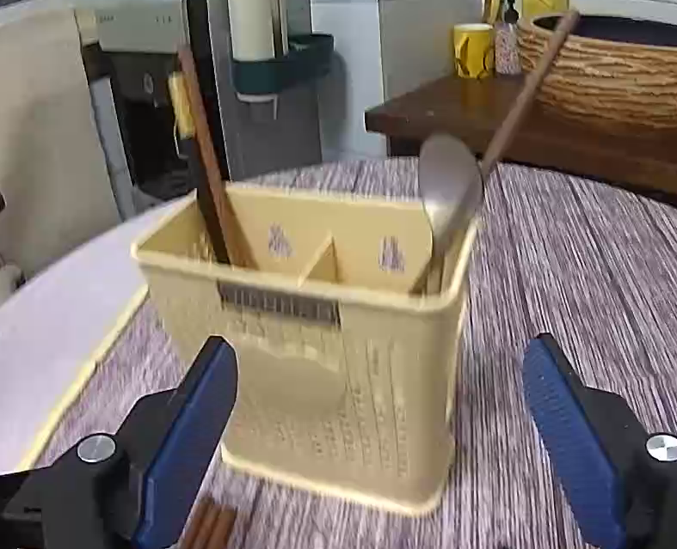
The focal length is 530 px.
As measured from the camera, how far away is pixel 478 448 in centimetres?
30.1

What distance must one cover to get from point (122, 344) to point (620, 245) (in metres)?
0.454

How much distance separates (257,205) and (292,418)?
4.25 inches

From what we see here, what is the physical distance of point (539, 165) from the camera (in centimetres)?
70.8

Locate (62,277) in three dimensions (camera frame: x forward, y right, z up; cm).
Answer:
(49.6, -28.6, -1.1)

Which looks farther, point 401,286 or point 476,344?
point 476,344

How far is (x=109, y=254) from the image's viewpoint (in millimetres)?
527

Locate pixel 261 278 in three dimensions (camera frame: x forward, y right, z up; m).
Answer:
(0.198, -0.029, -0.002)

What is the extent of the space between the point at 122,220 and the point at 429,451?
3.420ft

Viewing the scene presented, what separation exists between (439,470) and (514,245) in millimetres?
275

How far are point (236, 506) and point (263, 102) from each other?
2.259 ft

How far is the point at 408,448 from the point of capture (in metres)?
0.234

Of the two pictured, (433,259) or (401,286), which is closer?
(433,259)

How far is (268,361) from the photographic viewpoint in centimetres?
22.5

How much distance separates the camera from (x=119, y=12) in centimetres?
81.1

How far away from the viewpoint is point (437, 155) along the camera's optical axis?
0.208 meters

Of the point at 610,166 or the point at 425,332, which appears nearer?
the point at 425,332

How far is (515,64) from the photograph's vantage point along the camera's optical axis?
95.8 cm

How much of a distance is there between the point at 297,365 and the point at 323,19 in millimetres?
850

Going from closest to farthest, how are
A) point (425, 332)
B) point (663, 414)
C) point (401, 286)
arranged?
point (425, 332), point (401, 286), point (663, 414)

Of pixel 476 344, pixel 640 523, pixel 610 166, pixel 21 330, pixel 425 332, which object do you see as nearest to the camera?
pixel 640 523

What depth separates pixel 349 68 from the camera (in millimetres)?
923

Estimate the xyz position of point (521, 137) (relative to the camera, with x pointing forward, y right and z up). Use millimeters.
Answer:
(703, 260, 193)
